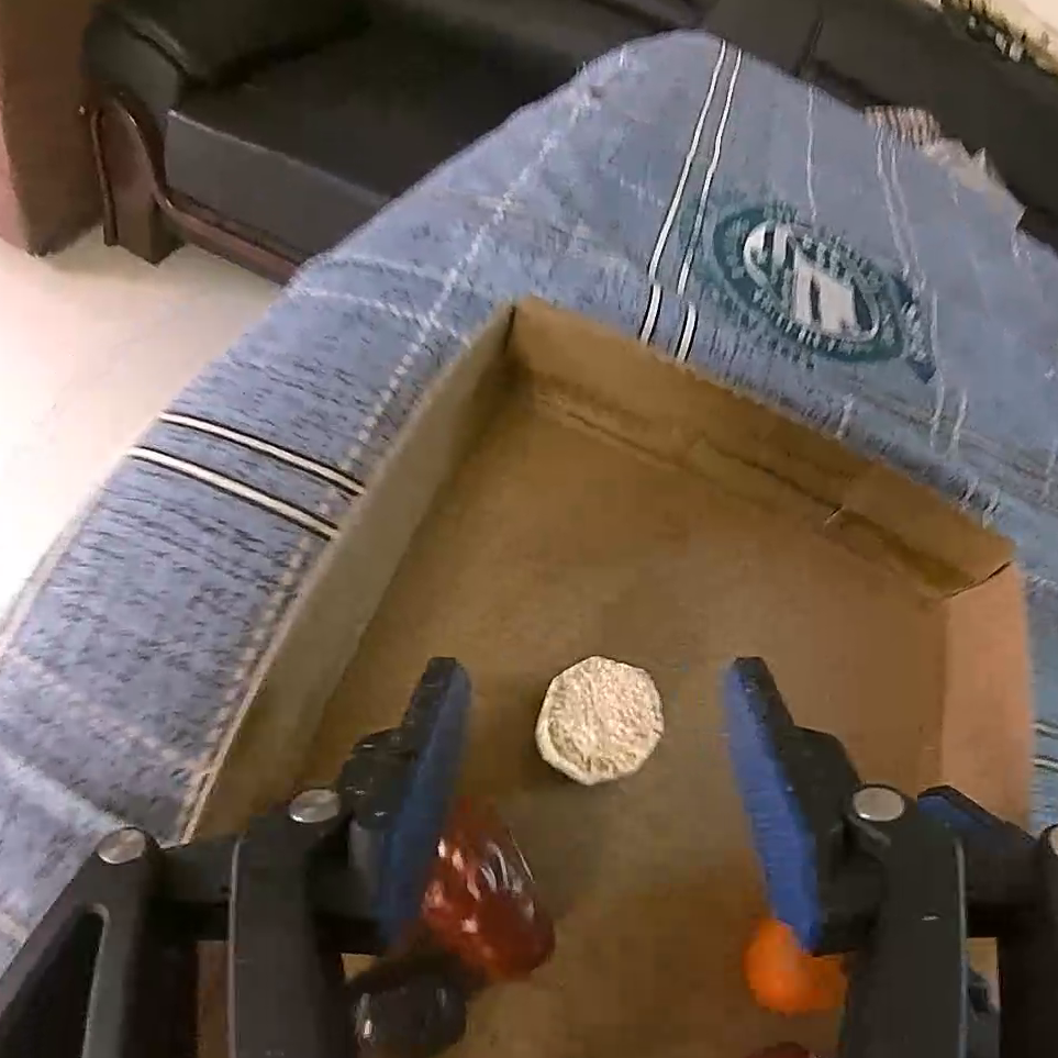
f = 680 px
[request] Would a gripper moving from the pale beige round fruit at 598,727 to the orange at 787,980 need to go leftward in the frame?
A: no
B: yes
[reply] A
[request] To slide the orange at 787,980 away from the centre of the photo, which side of it should I push, left or right?
A: left
B: right
[reply] A
